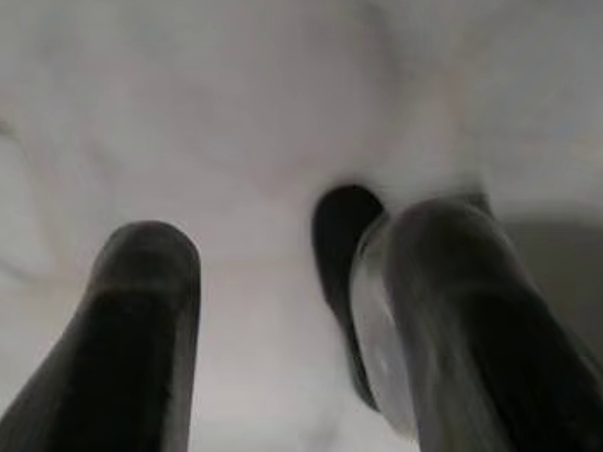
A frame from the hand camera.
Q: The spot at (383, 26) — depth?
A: 60.4 cm
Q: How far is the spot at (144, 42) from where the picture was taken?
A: 62.2 cm
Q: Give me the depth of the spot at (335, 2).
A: 60.6 cm
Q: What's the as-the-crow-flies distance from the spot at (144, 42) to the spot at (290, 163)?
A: 17.0 cm
